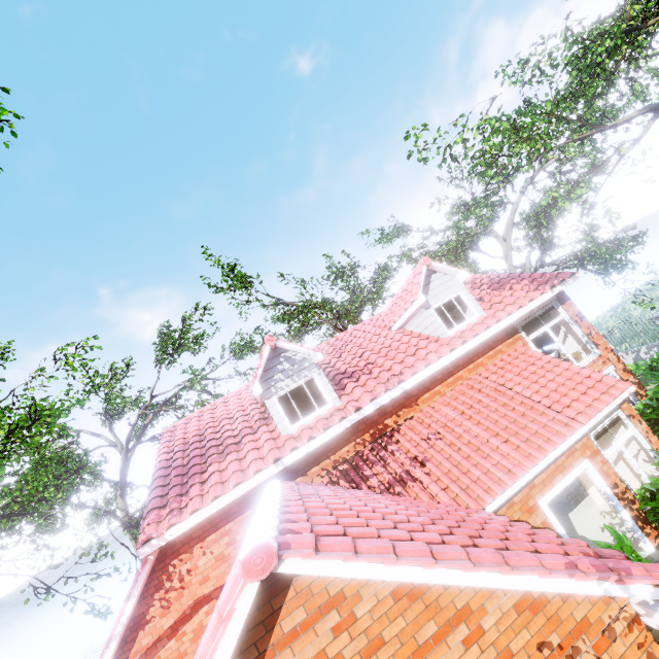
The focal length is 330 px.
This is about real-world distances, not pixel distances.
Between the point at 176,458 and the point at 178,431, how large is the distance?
2118 millimetres

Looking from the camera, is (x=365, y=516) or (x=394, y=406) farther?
(x=394, y=406)

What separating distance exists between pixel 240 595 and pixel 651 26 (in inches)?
738

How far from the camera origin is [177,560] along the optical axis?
798cm

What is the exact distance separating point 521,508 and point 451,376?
13.2ft

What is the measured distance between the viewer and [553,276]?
12.2m

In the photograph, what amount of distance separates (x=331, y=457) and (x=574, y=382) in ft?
23.1

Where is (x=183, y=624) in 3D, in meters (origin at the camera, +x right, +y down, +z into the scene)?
(-3.36, 6.80, 7.60)

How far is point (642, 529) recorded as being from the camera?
7617 mm

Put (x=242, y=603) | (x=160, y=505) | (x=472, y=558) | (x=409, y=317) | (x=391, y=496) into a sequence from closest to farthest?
(x=242, y=603) → (x=472, y=558) → (x=391, y=496) → (x=160, y=505) → (x=409, y=317)

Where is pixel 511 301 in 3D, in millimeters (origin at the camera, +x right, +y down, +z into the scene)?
(6399, -997, 11602)

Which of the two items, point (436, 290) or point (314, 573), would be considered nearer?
point (314, 573)

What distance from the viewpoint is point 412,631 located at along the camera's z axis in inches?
124

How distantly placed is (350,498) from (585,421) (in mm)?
6135

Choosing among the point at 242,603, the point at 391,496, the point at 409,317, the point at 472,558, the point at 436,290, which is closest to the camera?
the point at 242,603

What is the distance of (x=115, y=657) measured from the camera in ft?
23.8

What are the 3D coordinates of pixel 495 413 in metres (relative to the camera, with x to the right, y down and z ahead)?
(4.61, 2.33, 9.13)

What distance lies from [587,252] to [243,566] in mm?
18838

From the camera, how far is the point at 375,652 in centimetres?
306

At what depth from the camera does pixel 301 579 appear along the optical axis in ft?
10.4

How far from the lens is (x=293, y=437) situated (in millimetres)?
9055

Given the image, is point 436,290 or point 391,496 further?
point 436,290

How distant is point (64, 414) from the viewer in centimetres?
798
